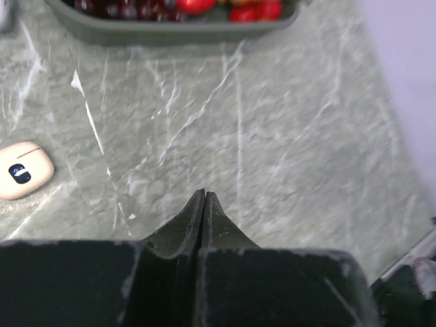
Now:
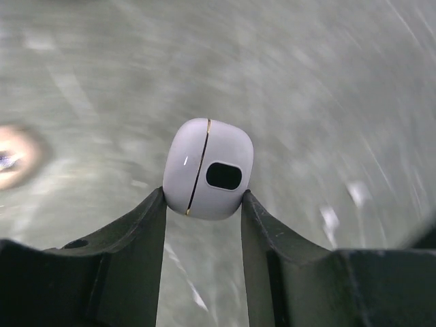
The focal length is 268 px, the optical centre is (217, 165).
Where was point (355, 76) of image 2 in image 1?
[313, 154]
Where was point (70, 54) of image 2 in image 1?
[92, 95]
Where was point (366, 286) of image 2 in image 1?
on the gripper
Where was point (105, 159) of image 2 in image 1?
[102, 188]
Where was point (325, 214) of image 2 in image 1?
hidden
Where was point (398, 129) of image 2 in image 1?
[342, 201]
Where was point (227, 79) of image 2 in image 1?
[215, 139]
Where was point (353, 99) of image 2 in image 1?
[310, 171]
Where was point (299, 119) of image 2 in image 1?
[268, 181]
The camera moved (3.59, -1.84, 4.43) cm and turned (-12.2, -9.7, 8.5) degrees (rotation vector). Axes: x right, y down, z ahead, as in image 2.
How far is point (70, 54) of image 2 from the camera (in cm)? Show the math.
Same point in image 1: (92, 95)
Lens distortion: small
With the camera's turn undone = (92, 95) rotated by (12.2, 9.7, -8.5) degrees = (124, 54)
Disparity in x = 124 - 70 = 54 px
Pixels from centre = 124 - 217 = -93 px
Depth = (focal length * move right - pixels from centre * move ahead) / disparity = (268 * 3.59 - (-93) * 4.43) / 54 = (962.12 - (-411.99)) / 54 = 1374.11 / 54 = 25.4 cm
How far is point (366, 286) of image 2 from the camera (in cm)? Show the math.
Same point in image 1: it moves with the camera, so can't triangulate
Estimated depth ≈ 3.4 cm
